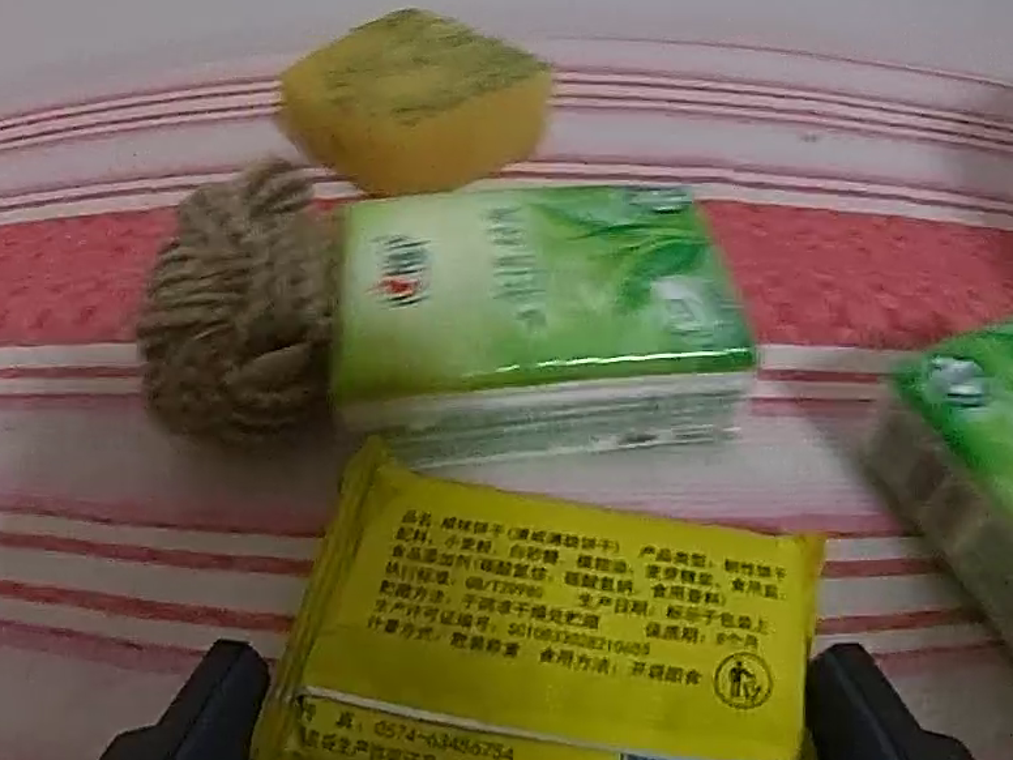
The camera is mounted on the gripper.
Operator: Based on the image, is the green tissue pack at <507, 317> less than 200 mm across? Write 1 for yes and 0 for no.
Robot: 1
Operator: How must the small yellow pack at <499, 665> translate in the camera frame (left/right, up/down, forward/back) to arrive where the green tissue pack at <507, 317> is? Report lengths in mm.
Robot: right: 1 mm / up: 50 mm / forward: 33 mm
